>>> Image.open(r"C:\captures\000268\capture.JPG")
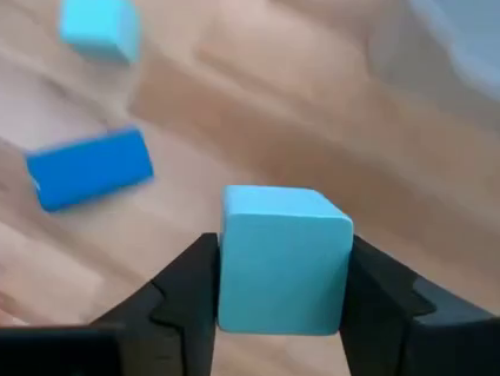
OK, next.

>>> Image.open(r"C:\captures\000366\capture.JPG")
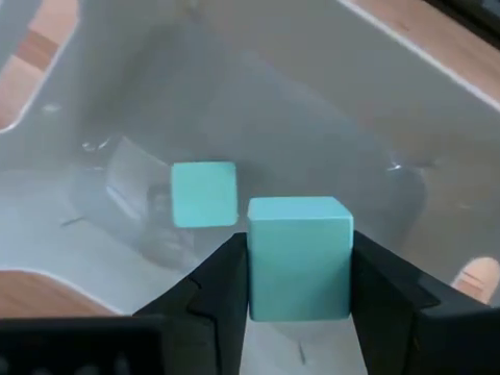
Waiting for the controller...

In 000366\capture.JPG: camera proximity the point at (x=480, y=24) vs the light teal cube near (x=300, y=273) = the light teal cube near (x=300, y=273)
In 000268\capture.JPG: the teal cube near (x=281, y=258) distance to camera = 0.087 meters
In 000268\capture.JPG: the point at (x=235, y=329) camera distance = 0.088 meters
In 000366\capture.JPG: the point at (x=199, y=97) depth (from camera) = 0.185 meters
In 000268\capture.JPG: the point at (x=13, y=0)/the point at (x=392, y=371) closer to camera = the point at (x=392, y=371)
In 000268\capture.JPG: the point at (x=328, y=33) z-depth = 0.217 meters
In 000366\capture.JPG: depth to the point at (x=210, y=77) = 0.184 meters
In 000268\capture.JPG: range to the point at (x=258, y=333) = 0.089 meters
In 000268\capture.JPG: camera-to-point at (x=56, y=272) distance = 0.217 meters
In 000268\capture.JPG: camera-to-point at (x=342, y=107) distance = 0.216 meters
